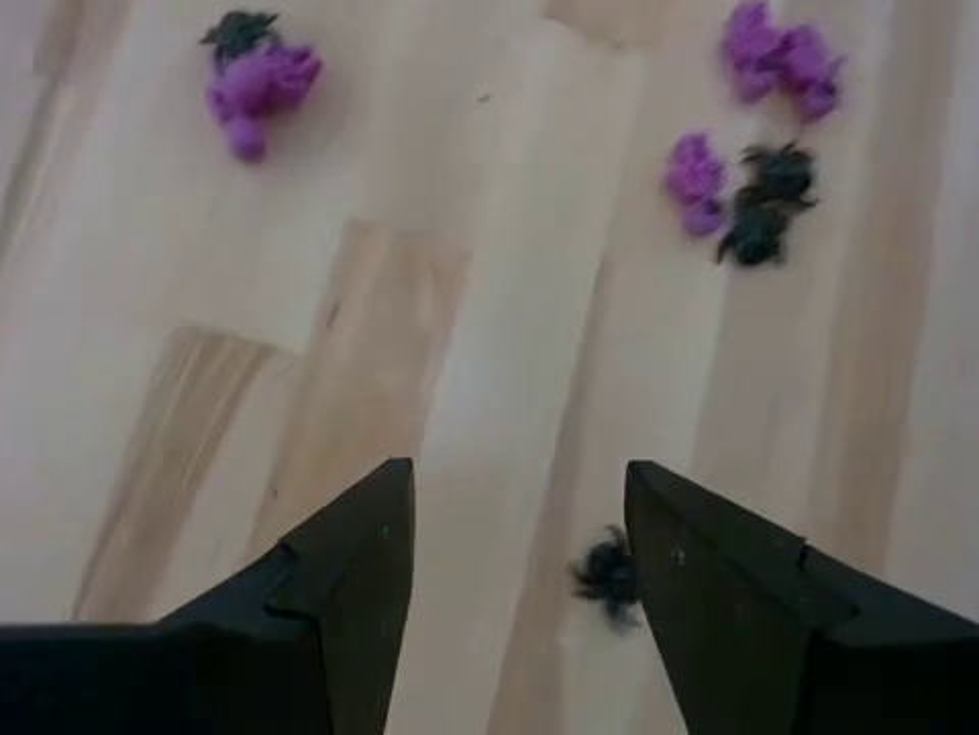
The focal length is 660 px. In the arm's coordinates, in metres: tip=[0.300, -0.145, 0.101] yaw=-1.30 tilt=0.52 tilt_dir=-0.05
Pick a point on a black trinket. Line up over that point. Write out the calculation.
Black trinket: at (606, 576)
Where the gripper would land: (438, 478)
Error right in the image ≈ 0.055 m
Error up in the image ≈ -0.032 m
Image right, in the arm's axes = (cos(yaw), sin(yaw)) = (cos(-1.30), sin(-1.30)) = (0.267, -0.964)
Image up, in the arm's axes = (-sin(yaw), cos(yaw)) = (0.964, 0.267)
Move = error right × image right + error up × image up = 0.055 × (0.267, -0.964) + (-0.032) × (0.964, 0.267) = (-0.016, -0.062) m
New position = tip + move = (0.300, -0.145) + (-0.016, -0.062) = (0.284, -0.207) m
Distance to move = √((-0.016)² + (-0.062)²) = 0.064 m
Lined up to begin with (within 0.02 m)? 0.064 ≥ 0.02, so no
